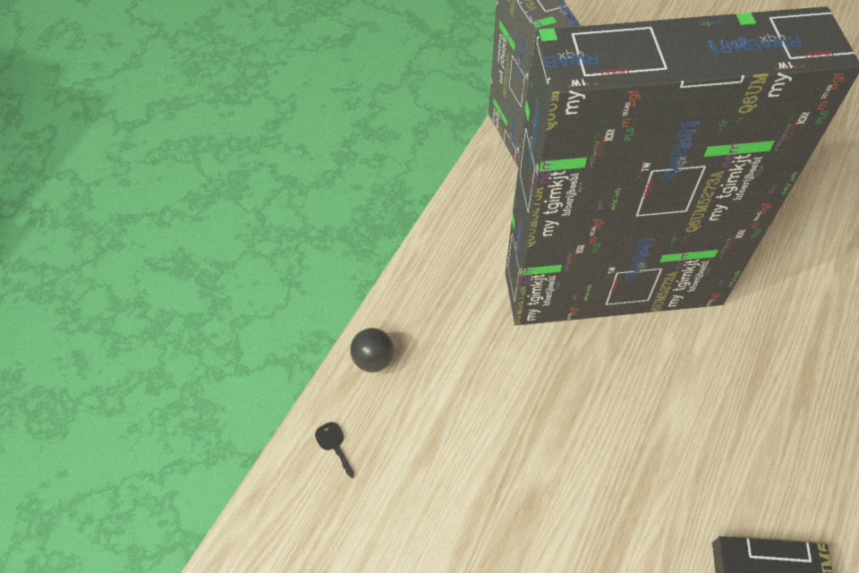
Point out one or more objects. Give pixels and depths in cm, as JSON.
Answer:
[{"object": "box", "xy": [664, 156], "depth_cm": 55.4}]

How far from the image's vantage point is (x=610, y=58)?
1.663ft

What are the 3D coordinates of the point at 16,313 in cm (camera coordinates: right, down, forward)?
(-80.0, 5.3, 154.3)

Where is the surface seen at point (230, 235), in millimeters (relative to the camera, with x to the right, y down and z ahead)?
(-409, -104, 1637)

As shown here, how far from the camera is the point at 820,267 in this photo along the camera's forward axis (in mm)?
770

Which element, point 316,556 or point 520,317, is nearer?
point 316,556

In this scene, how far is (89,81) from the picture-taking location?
1882mm

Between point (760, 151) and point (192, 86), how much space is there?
157.2 centimetres

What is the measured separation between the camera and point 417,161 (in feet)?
5.702

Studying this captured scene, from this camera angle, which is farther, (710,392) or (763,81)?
(710,392)

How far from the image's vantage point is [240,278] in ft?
5.185

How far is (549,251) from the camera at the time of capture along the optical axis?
25.17 inches

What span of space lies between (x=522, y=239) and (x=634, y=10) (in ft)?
1.546

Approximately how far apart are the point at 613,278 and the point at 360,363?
0.230 m

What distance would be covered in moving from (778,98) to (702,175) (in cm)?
7.8

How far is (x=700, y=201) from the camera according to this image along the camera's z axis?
0.604m

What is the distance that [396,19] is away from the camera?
78.22 inches

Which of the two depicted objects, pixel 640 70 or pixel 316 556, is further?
pixel 316 556
